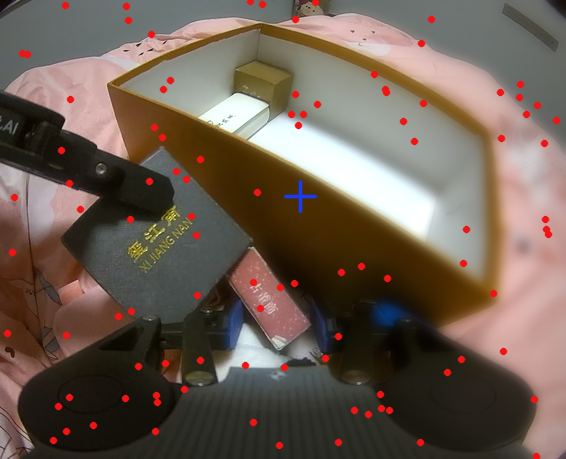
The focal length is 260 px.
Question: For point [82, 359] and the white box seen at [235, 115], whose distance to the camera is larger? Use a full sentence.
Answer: Of point [82, 359] and the white box seen at [235, 115], the one farther from the camera is the white box seen at [235, 115].

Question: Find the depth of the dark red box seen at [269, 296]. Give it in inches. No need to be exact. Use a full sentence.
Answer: The distance between the lens and the dark red box seen at [269, 296] is 5 inches.

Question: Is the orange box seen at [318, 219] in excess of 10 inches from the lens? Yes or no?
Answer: No

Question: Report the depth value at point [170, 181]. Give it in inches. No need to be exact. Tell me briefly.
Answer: Along the camera's viewing axis, point [170, 181] is 5 inches out.

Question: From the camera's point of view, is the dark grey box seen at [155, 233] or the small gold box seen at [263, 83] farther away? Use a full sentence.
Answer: Comparing the small gold box seen at [263, 83] with the dark grey box seen at [155, 233], the object at greater depth is the small gold box.

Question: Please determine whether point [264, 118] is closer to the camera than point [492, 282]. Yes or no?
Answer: No

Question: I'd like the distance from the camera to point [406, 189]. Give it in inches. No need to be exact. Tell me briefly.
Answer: From the lens, point [406, 189] is about 11 inches away.

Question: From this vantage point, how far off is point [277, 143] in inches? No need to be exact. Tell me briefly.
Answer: Point [277, 143] has a depth from the camera of 12 inches.

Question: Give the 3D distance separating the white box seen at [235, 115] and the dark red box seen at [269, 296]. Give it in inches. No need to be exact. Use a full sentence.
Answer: The Euclidean distance from the white box seen at [235, 115] to the dark red box seen at [269, 296] measures 9 inches.

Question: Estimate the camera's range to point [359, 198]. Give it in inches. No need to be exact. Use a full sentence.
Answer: In this image, the depth of point [359, 198] is roughly 11 inches.

